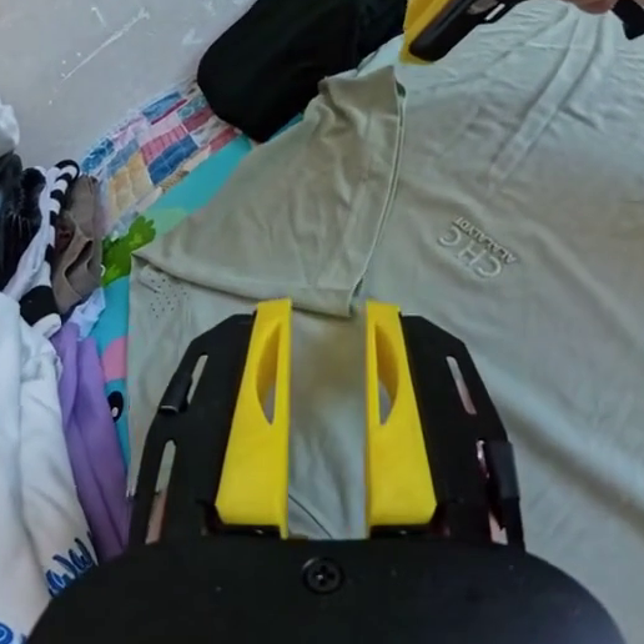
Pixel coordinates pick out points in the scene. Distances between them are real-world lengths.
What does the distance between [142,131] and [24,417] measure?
817 mm

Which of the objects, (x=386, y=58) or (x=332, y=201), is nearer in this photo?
(x=332, y=201)

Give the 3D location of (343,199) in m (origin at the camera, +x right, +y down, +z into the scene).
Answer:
(0.025, -0.144, 0.396)

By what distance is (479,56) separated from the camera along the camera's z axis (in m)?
0.408

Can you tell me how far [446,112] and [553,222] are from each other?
0.210m

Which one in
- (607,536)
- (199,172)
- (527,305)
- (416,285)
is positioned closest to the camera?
(607,536)

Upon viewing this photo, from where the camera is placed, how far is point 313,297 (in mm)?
357

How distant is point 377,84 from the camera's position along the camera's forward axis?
44.5 centimetres

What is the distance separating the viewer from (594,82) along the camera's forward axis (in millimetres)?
313

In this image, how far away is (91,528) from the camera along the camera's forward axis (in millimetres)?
282

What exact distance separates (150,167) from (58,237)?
26.4 cm

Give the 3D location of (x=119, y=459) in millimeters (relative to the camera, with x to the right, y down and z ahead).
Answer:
(-244, 169, 370)

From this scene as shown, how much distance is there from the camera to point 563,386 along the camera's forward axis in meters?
0.235

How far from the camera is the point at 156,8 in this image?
62.1cm

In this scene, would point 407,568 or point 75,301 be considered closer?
point 407,568

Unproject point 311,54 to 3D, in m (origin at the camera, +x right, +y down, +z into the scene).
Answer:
(-0.020, -0.424, 0.461)

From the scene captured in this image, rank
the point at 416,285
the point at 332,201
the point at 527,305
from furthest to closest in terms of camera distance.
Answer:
the point at 332,201, the point at 416,285, the point at 527,305

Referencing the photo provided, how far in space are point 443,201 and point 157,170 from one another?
1.945 ft

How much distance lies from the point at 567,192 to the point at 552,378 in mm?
191

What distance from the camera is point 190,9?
0.667 meters

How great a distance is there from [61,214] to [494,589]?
808 millimetres

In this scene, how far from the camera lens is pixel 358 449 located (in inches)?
11.20

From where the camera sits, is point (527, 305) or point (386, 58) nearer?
point (527, 305)
